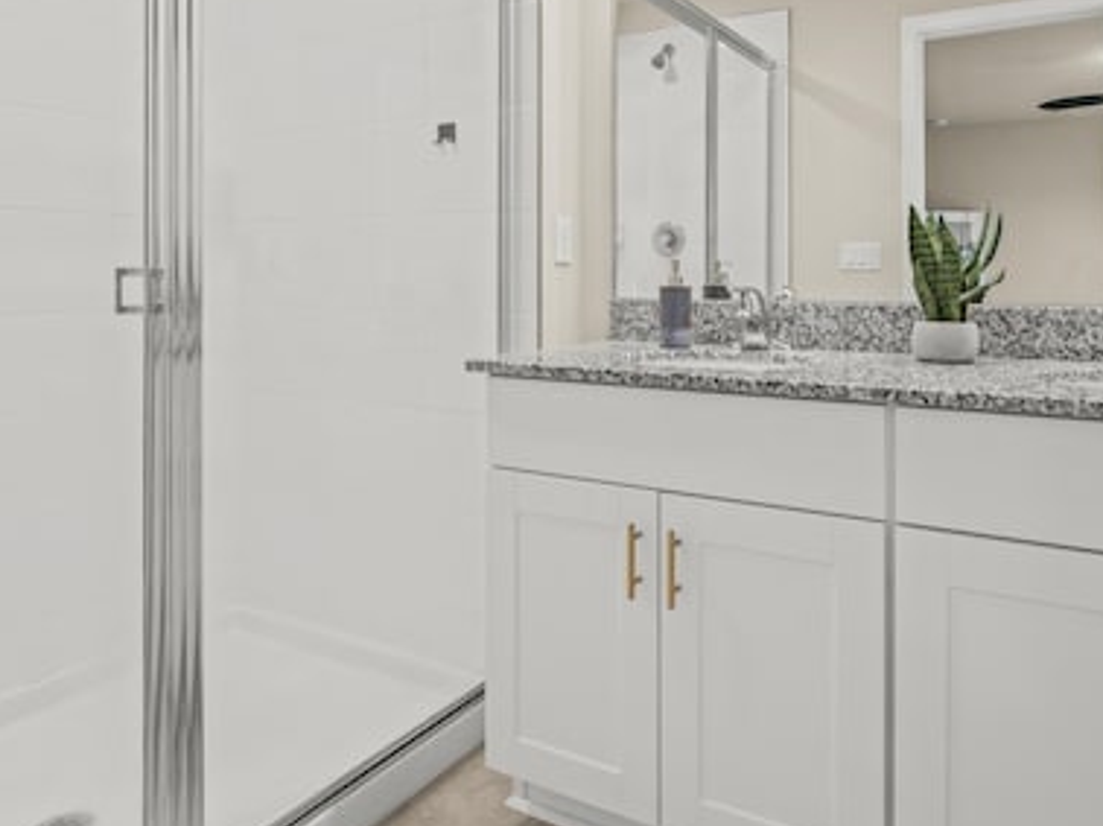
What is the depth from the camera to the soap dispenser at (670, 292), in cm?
189.8
